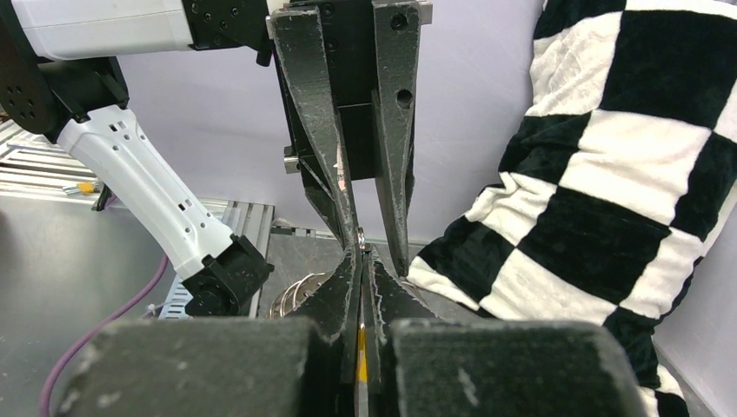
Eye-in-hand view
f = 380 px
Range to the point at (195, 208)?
423mm
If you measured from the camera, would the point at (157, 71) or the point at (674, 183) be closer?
The point at (674, 183)
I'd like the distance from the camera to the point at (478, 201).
671mm
